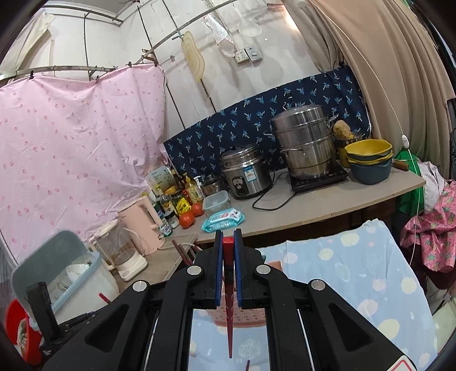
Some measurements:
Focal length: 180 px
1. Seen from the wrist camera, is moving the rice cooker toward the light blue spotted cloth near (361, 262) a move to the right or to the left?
right
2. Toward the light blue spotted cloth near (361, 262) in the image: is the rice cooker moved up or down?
down
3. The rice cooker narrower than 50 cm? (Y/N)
Y
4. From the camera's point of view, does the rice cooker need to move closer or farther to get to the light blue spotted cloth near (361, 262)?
closer
